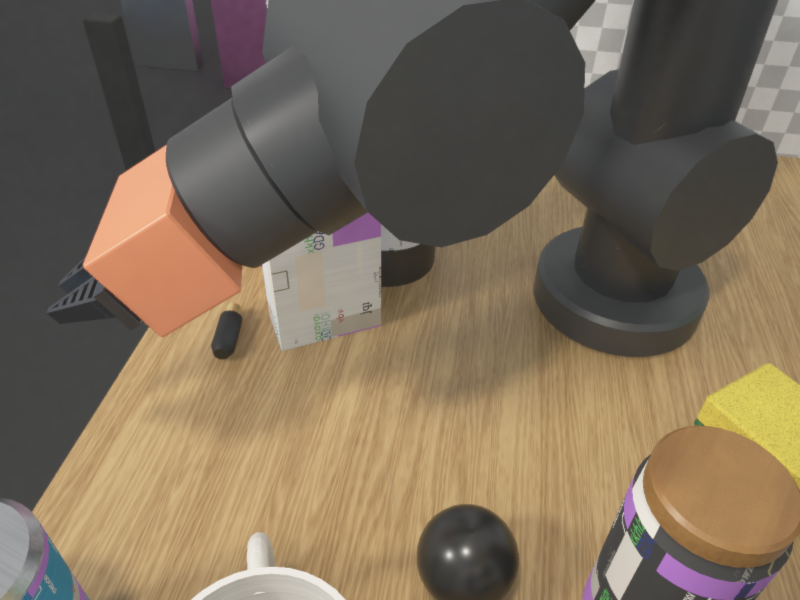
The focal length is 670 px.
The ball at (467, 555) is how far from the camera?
34.4 cm
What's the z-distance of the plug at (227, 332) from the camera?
51.2 cm
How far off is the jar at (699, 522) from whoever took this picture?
26.8 cm
